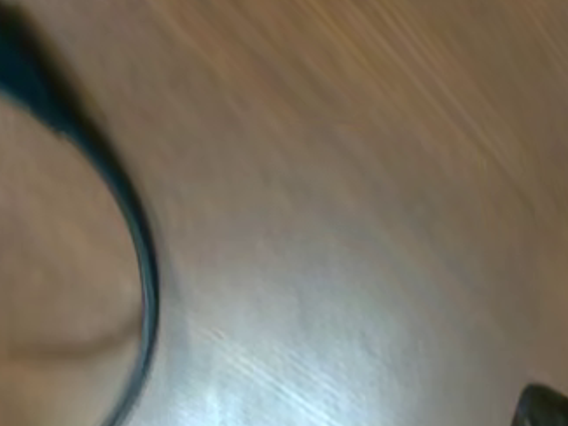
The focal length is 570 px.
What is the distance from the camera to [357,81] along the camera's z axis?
6.49 inches

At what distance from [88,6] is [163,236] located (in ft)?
0.23

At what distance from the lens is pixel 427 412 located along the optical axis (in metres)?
0.22

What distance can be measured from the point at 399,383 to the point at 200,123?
12.2 centimetres

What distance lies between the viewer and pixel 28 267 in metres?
0.18

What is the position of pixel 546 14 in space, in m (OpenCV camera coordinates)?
(0.074, -0.056, 0.162)

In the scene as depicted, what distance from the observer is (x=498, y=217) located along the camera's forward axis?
188mm

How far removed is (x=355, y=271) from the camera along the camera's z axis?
0.19 metres

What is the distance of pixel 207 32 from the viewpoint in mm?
155

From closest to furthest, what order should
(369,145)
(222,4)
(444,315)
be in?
(222,4)
(369,145)
(444,315)

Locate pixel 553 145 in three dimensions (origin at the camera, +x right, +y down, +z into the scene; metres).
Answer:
(0.083, -0.021, 0.179)

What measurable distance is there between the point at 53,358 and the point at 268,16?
0.14 m

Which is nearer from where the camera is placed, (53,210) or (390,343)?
(53,210)

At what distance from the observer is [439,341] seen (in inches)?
8.14

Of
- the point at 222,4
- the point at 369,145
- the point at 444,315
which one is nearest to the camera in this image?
the point at 222,4

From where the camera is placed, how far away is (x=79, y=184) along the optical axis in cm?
17.0

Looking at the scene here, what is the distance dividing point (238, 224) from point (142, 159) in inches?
1.42

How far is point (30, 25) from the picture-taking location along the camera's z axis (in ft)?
0.49

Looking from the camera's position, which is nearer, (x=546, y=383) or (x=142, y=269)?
(x=142, y=269)

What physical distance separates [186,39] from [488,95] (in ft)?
0.29

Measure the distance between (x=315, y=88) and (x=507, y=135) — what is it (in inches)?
2.42

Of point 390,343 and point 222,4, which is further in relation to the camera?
point 390,343

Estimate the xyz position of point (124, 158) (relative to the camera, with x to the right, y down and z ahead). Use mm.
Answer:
(-48, -17, 168)
